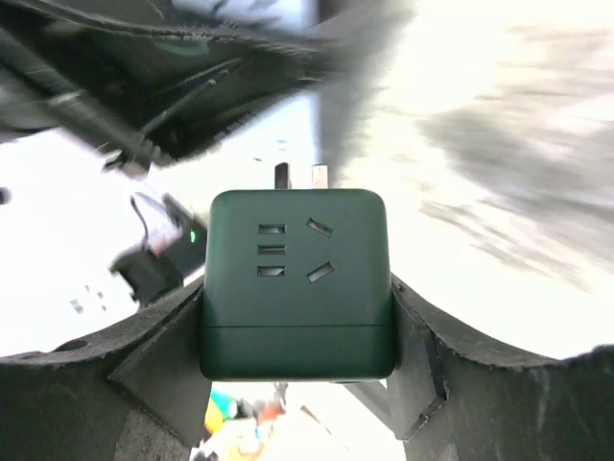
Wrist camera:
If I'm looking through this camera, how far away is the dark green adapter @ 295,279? 10.6 centimeters
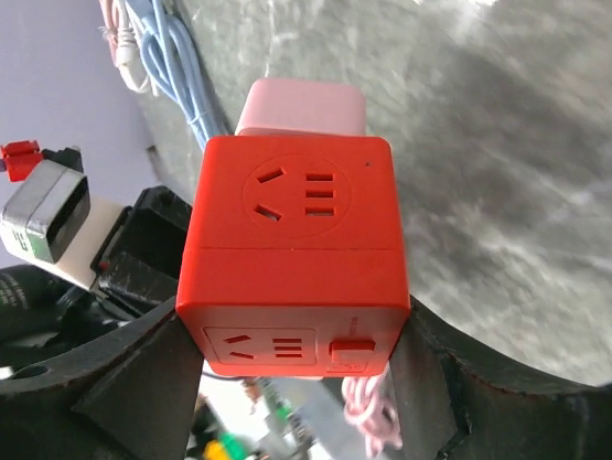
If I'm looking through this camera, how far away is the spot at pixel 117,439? 7.7 centimeters
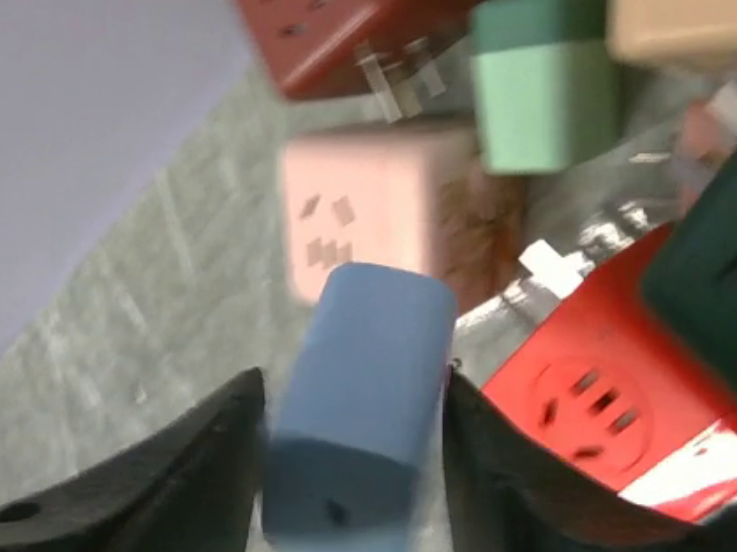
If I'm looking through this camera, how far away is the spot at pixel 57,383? 50.8 centimeters
